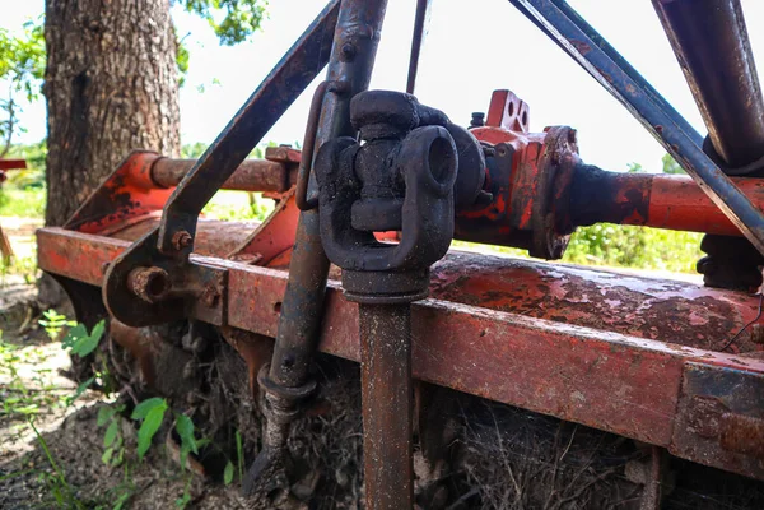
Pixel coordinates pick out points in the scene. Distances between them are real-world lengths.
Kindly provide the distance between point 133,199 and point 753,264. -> 86.3 centimetres
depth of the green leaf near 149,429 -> 101.1 centimetres
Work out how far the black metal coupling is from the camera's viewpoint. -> 67.3 centimetres
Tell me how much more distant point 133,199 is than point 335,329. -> 47.2 centimetres
